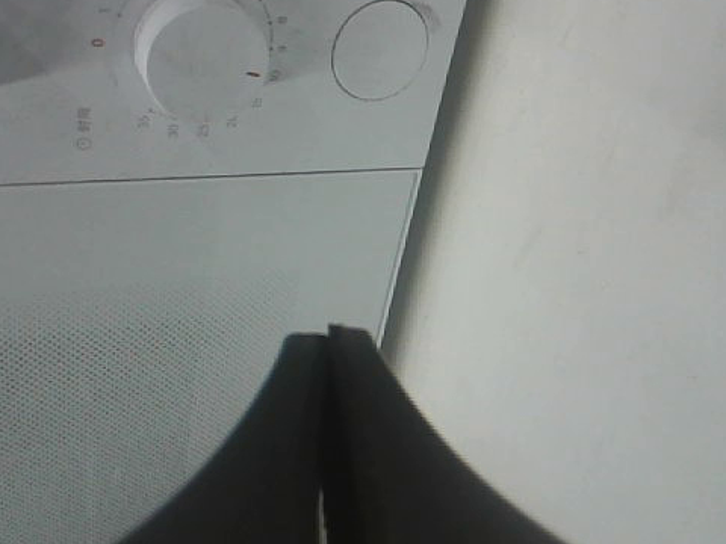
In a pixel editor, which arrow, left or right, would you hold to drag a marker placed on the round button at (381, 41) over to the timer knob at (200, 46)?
left
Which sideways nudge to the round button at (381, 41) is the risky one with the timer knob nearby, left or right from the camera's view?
left
